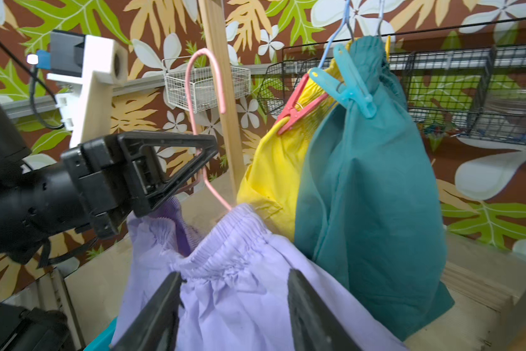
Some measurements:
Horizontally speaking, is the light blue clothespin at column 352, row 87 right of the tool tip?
Yep.
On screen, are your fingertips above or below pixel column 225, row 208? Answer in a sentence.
In the photo, the fingertips are below pixel column 225, row 208.
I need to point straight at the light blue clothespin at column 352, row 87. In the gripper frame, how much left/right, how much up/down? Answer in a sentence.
To line the gripper up with the light blue clothespin at column 352, row 87 in its own frame, it should move 8.6 centimeters right and 6.4 centimeters up.
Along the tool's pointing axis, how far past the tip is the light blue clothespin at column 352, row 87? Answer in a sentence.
For the fingertips to be even with the light blue clothespin at column 352, row 87, the arm must advance 9.9 centimeters.
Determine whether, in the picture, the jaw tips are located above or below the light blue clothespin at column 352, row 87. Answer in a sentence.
In the picture, the jaw tips are below the light blue clothespin at column 352, row 87.
